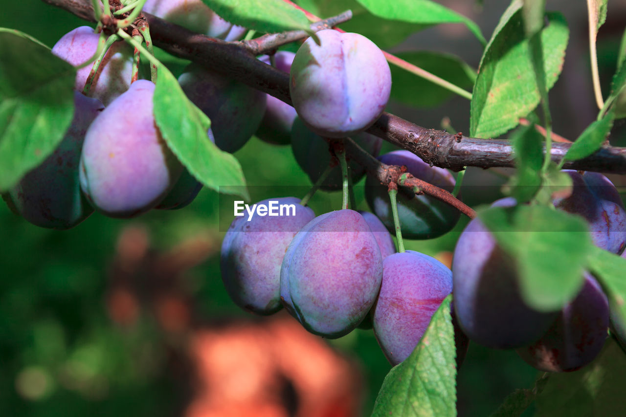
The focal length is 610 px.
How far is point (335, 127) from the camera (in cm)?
19.1
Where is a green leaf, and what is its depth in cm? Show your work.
Position in the image: (194, 138)
Edges: (156, 79), (244, 198)
Size in the image = √((244 − 156)² + (198 − 79)²) = 148 px
Actual size ≈ 3.9 cm
Depth = focal length × actual size / size in the image = 610 × 3.9 / 148 = 16.1 cm
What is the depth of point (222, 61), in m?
0.22
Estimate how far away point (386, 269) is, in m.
0.21
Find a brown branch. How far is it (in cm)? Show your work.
Position in the image: (405, 180)
Edges: (345, 147), (475, 214)
Size in the image = √((475 − 345)² + (214 − 147)²) = 146 px
Actual size ≈ 5.3 cm
Depth = focal length × actual size / size in the image = 610 × 5.3 / 146 = 22.1 cm
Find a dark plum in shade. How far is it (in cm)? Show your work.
Position in the image: (127, 157)
Edges: (121, 217), (134, 82)
Size in the image = √((134 − 121)² + (217 − 82)²) = 136 px
Actual size ≈ 3.8 cm
Depth = focal length × actual size / size in the image = 610 × 3.8 / 136 = 17.0 cm
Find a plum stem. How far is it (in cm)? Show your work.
Position in the image: (395, 216)
Edges: (391, 183), (400, 253)
Size in the image = √((400 − 391)² + (253 − 183)²) = 71 px
Actual size ≈ 2.5 cm
Depth = focal length × actual size / size in the image = 610 × 2.5 / 71 = 21.5 cm
